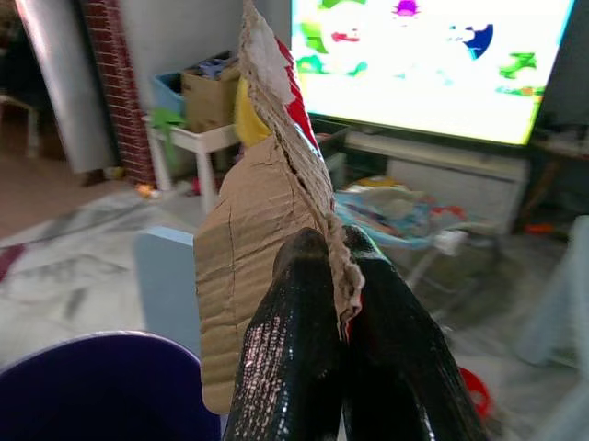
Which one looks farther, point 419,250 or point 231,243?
point 419,250

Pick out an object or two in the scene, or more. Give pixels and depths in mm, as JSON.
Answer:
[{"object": "cardboard", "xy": [268, 239], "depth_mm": 132}]

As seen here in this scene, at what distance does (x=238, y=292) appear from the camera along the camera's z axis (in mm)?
133

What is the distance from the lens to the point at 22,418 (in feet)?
1.251

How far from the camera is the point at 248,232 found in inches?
5.38

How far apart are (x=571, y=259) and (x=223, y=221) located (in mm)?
1002

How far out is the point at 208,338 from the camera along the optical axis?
151 millimetres

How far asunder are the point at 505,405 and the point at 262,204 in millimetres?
1046

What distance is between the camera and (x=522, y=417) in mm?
886

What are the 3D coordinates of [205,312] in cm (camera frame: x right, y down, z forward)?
(-3.6, 3.9, 15.1)

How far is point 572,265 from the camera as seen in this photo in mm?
852

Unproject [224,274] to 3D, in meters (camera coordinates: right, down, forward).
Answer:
(-0.026, 0.021, 0.139)

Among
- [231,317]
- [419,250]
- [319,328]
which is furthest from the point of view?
[419,250]

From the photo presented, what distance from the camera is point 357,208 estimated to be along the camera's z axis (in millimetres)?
1221

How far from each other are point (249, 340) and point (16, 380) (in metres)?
0.431

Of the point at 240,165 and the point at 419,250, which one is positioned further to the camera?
the point at 419,250

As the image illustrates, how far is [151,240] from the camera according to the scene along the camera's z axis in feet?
1.669

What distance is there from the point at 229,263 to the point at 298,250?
0.067 m
